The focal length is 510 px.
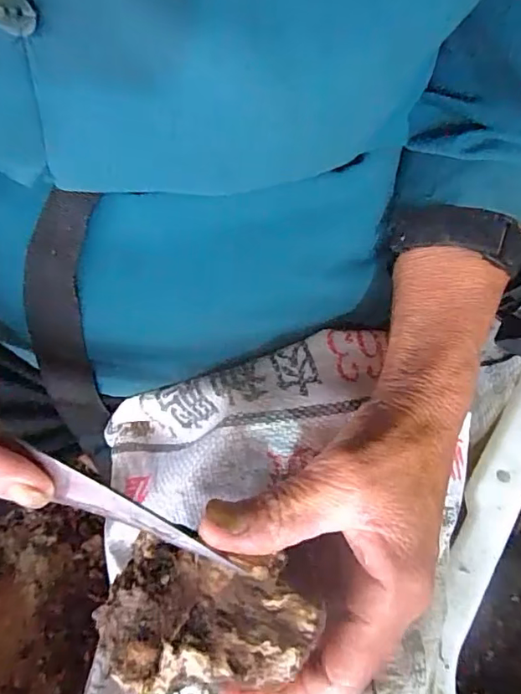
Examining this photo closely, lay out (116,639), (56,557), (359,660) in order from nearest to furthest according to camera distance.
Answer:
(359,660) < (116,639) < (56,557)

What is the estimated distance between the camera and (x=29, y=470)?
0.200 metres

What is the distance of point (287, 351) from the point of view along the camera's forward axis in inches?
10.80

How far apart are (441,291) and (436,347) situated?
0.100 feet

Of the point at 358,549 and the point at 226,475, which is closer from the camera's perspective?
the point at 358,549

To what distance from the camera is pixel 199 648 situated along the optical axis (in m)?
0.179

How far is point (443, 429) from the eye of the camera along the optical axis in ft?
0.683

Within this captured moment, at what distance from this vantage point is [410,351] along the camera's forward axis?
23.5 cm

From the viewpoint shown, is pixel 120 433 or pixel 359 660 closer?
pixel 359 660

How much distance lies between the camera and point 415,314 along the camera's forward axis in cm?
24.2

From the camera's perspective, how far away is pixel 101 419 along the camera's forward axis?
32.5 centimetres

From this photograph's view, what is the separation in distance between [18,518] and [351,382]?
52.6 centimetres

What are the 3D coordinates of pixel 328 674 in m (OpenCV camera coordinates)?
(0.025, 0.115, 0.181)

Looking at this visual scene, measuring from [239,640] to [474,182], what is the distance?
22.4cm

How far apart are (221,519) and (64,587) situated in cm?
52.6

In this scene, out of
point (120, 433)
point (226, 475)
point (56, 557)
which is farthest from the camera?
point (56, 557)

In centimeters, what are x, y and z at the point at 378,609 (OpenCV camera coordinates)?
(4.3, 9.3, 18.1)

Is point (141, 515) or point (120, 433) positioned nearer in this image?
point (141, 515)

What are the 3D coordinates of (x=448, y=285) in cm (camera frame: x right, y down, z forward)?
(9.1, -3.0, 23.8)

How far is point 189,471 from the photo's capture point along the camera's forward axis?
0.260 metres

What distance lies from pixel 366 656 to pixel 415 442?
0.077 meters

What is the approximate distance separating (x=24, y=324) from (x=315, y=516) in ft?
0.559

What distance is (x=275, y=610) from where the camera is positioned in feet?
0.588
